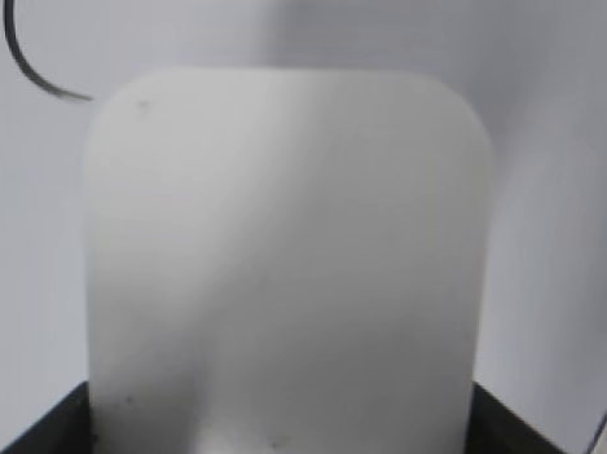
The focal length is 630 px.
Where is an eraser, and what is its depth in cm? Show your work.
Pixel: (282, 286)
Endpoints: (89, 344), (475, 345)
Span in pixels = √((475 − 89)² + (345 − 344)²) = 386 px
Actual span ≈ 5.9 cm
Distance = focal length × actual span ÷ span in pixels = 630 × 5.9 ÷ 386 = 9.6 cm
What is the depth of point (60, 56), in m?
0.21
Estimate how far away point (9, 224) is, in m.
0.22
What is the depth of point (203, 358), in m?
0.10
